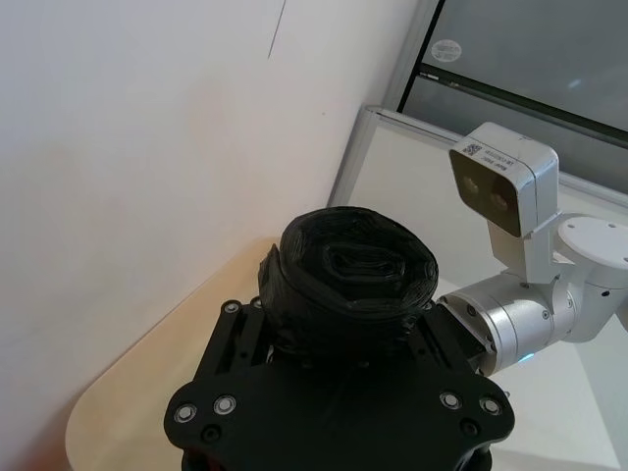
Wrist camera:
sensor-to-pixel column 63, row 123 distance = 18 centimetres.
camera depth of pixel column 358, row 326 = 11 centimetres.
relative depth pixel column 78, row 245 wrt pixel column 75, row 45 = 5 centimetres.
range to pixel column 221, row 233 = 39 centimetres.
